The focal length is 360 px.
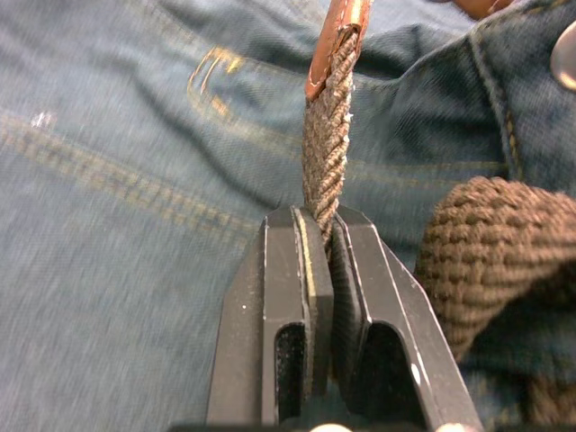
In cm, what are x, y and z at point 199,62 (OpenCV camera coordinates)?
(-4.3, -7.4, 17.2)

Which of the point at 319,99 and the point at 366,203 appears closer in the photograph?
the point at 319,99

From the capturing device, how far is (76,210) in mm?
125

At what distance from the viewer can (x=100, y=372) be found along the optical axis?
99mm

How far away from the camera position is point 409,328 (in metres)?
0.057

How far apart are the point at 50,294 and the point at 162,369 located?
0.139ft

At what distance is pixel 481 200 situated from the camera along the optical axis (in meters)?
0.077

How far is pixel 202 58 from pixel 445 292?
0.510 ft

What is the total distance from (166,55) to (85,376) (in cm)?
14.1

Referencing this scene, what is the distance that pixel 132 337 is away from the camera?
0.105 meters

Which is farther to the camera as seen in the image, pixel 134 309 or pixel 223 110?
pixel 223 110

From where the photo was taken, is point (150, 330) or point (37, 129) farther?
point (37, 129)

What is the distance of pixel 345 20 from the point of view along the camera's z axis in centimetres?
8.0

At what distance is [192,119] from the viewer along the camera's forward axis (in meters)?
0.152

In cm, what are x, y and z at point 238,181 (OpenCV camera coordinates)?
(-1.9, -1.3, 14.0)

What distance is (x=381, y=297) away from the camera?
6.1 centimetres

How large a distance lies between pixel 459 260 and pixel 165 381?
8.4 centimetres
